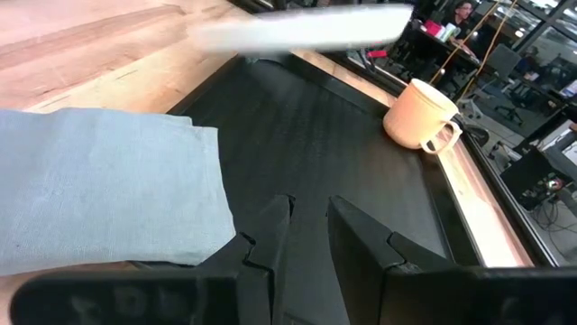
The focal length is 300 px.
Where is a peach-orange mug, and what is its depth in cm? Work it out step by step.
Location: (419, 116)
Endpoints: (406, 147), (444, 95)
Span in the image = √((444 - 406)² + (147 - 95)²) = 64 px
Real span ≈ 10.3 cm
Depth = focal length · real span / span in the image = 300 · 10.3 / 64 = 48.3 cm
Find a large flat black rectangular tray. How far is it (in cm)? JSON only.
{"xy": [315, 135], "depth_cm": 38.2}
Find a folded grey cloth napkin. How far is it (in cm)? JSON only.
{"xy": [99, 185], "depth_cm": 18.3}
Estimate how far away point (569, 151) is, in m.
2.960
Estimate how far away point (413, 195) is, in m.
0.386
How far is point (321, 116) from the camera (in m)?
0.431
